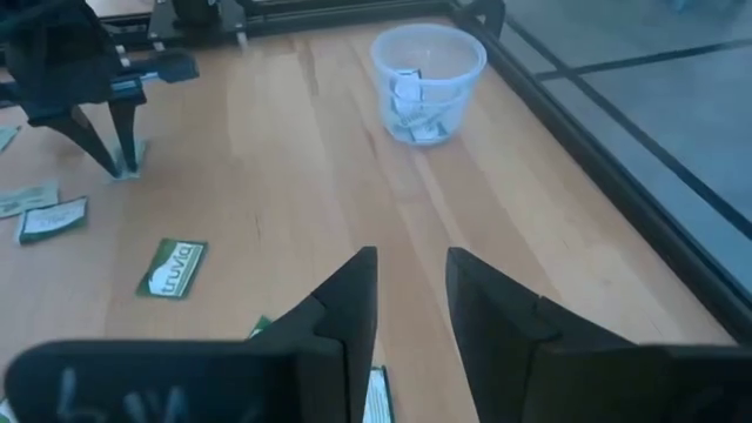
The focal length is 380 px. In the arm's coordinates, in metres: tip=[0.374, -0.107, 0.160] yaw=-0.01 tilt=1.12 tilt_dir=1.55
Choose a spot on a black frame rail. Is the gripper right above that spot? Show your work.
Black frame rail: pixel (706, 274)
Spot straight below the gripper: below the image
Error right in the image: about 0.241 m
Error up in the image: about 0.099 m
Image right, in the arm's axes = (cos(yaw), sin(yaw)) = (cos(-0.01), sin(-0.01)) = (1.000, -0.010)
Image up, in the arm's axes = (-sin(yaw), cos(yaw)) = (0.010, 1.000)
Move = error right * image right + error up * image up = 0.241 * (1.000, -0.010) + 0.099 * (0.010, 1.000) = (0.242, 0.097) m
Target = tip + move = (0.374, -0.107) + (0.242, 0.097) = (0.616, -0.010) m
Length of the move = sqrt(0.242^2 + 0.097^2) = 0.261 m
Lined up (within 0.02 m)? 0.261 >= 0.02, so no
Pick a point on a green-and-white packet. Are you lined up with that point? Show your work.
Green-and-white packet: pixel (51, 221)
Spot straight below the gripper: below the image
Error right in the image: about -0.289 m
Error up in the image: about 0.155 m
Image right, in the arm's axes = (cos(yaw), sin(yaw)) = (cos(-0.01), sin(-0.01)) = (1.000, -0.010)
Image up, in the arm's axes = (-sin(yaw), cos(yaw)) = (0.010, 1.000)
Move = error right * image right + error up * image up = -0.289 * (1.000, -0.010) + 0.155 * (0.010, 1.000) = (-0.287, 0.158) m
Target = tip + move = (0.374, -0.107) + (-0.287, 0.158) = (0.087, 0.051) m
Length of the move = sqrt((-0.287)^2 + 0.158^2) = 0.328 m
Lined up (within 0.02 m)? 0.328 >= 0.02, so no
